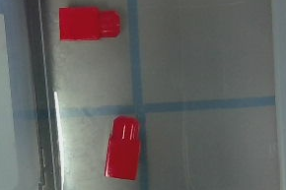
The maximum extent of the red block at 122,147 is roughly six centimetres.
To grasp the red block at 122,147, the gripper must open about three centimetres.
